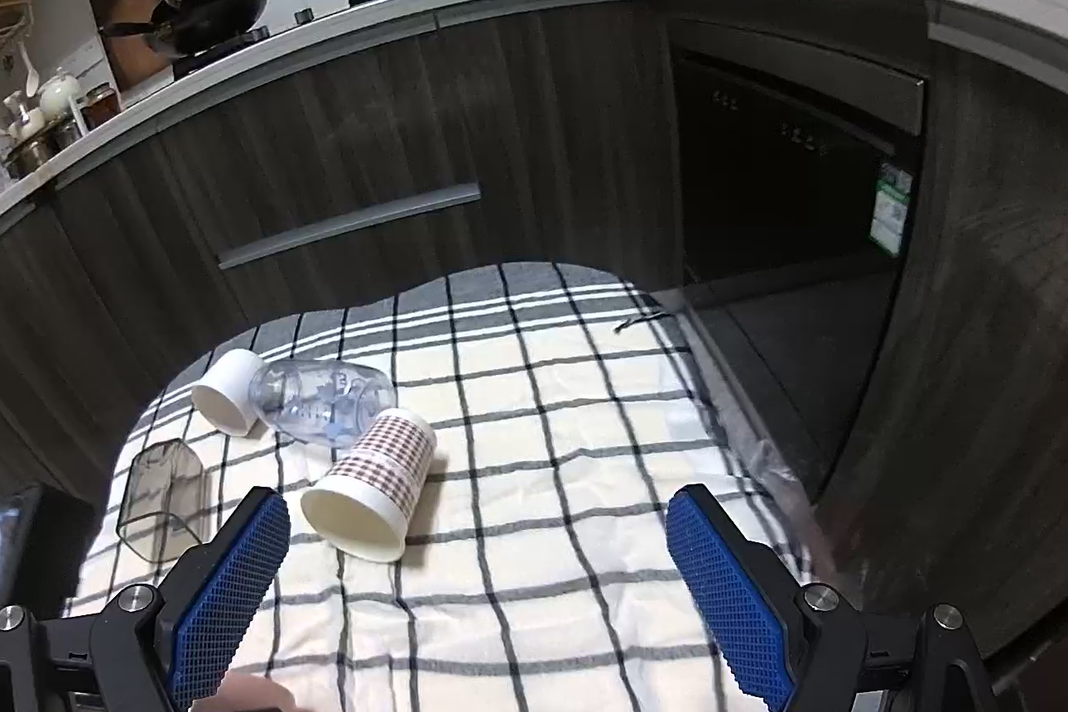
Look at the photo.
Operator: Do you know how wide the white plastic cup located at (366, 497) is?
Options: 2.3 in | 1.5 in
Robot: 2.3 in
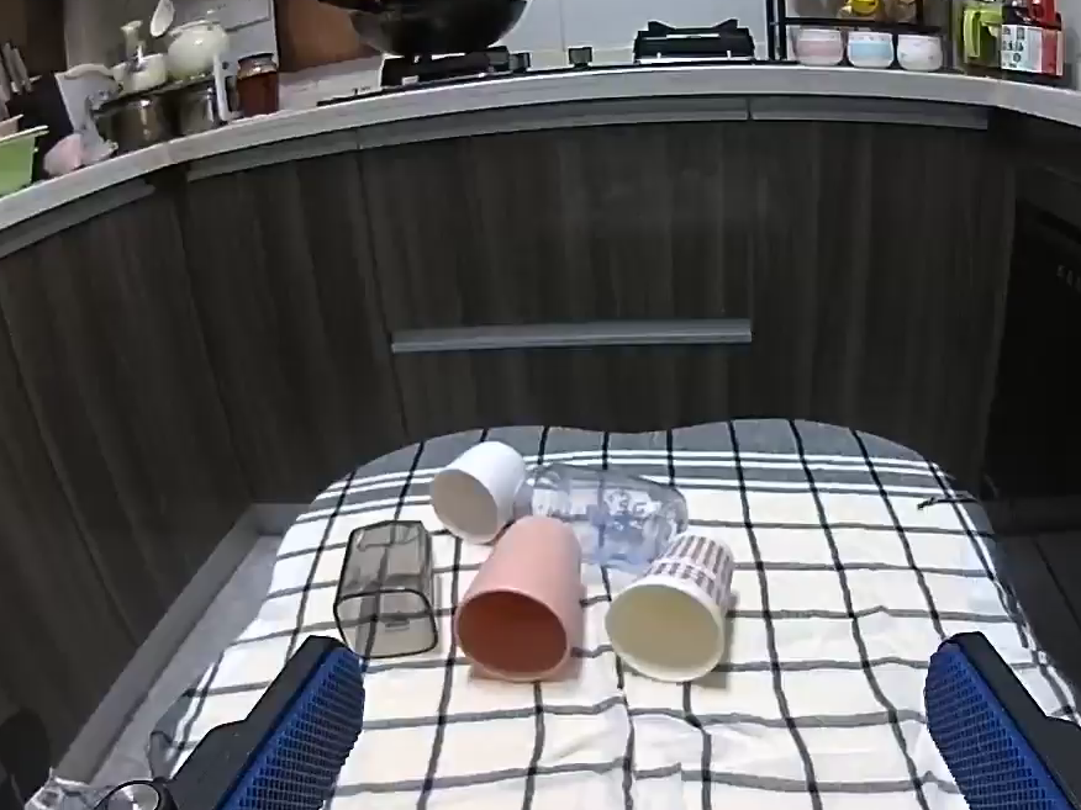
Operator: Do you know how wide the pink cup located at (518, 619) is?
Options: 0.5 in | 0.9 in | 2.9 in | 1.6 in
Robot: 2.9 in
